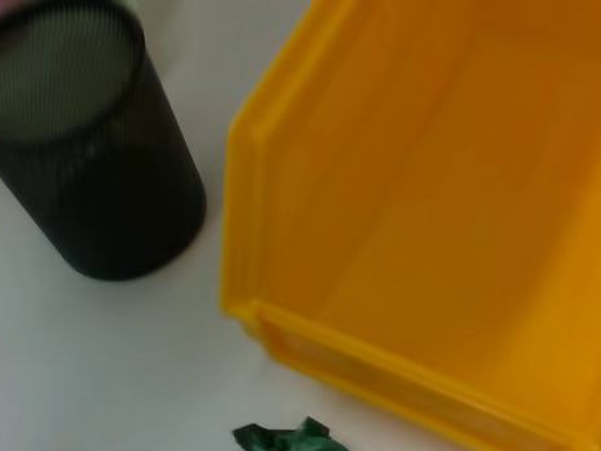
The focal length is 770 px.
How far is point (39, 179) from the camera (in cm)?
31.0
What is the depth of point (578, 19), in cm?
36.2
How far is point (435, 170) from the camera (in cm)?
36.9
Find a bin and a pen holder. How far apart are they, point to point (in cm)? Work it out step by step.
Bin: at (423, 230), depth ≈ 35.3 cm
Pen holder: at (75, 167), depth ≈ 30.4 cm
Gap across the image ≈ 14.9 cm
Depth gap = 35.3 - 30.4 = 4.9 cm
Straight-line distance = √(gap across the image² + depth gap²) = √(14.9² + 4.9²) = 15.7 cm
